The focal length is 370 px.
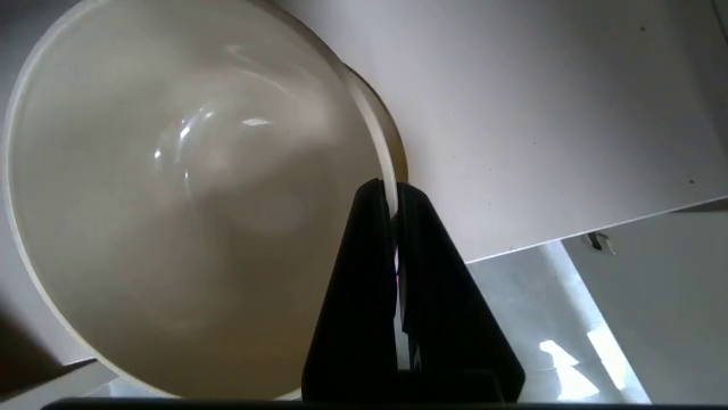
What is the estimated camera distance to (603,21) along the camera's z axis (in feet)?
0.62

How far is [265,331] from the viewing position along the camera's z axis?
172 millimetres

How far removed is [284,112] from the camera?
0.17 meters

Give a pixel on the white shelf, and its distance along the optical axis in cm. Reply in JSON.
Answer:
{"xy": [546, 125], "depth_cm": 18.9}

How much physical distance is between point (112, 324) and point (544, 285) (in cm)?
54.9

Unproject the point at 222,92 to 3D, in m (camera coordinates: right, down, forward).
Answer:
(-0.065, -0.051, 0.173)

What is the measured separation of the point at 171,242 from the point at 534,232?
0.590 ft

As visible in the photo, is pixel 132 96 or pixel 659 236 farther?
pixel 659 236

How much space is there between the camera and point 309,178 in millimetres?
181

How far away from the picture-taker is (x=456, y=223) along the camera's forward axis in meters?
0.19

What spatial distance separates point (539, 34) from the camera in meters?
0.19

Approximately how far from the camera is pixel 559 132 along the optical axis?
18.7cm

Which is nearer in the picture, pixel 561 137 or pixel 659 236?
pixel 561 137

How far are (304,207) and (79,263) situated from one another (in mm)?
101

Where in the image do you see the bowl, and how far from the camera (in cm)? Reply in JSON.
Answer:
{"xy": [193, 194], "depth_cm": 19.0}

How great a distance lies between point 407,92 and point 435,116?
0.02 meters

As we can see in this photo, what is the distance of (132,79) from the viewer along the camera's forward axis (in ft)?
0.52

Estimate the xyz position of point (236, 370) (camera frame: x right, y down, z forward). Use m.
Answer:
(-0.054, 0.072, 0.160)
